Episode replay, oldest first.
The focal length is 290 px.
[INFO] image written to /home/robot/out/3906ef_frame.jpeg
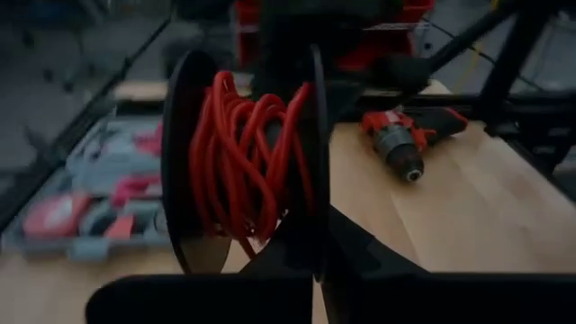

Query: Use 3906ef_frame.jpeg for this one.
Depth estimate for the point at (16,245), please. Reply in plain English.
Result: That's 306 millimeters.
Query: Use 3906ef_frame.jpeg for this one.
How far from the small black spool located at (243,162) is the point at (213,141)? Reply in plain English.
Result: Estimated: 13 millimeters.
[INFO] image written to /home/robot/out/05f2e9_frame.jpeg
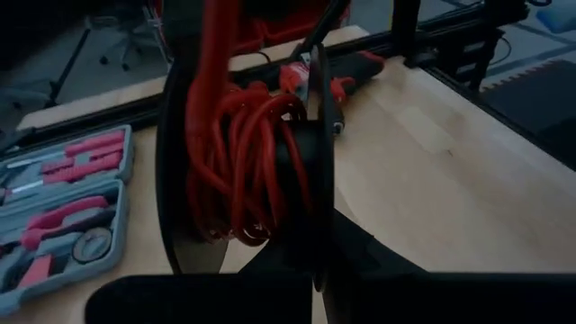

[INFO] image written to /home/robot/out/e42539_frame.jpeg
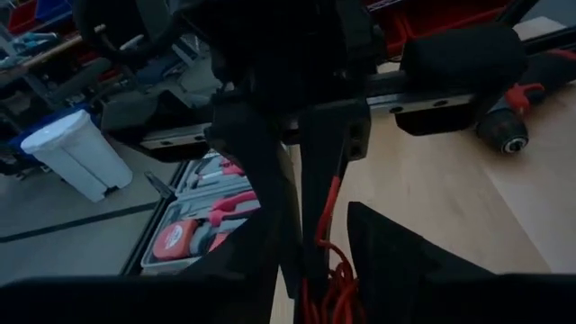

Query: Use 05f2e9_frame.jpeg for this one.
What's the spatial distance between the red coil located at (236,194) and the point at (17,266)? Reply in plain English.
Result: I get 371 millimeters.
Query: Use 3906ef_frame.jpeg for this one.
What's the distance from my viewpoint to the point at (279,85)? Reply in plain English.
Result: Roughly 193 millimeters.
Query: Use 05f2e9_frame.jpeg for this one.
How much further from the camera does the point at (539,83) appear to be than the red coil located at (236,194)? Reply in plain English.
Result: Close to 1556 millimeters.
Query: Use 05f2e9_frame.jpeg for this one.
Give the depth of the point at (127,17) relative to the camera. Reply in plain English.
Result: Its depth is about 2632 millimeters.
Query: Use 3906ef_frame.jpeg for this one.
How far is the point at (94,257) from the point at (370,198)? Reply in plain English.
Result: 330 millimeters
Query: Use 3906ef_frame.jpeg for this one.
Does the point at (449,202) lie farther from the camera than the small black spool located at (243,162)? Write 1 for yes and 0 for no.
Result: 1
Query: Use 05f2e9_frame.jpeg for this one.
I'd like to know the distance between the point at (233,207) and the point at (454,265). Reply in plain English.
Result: Estimated: 258 millimeters.
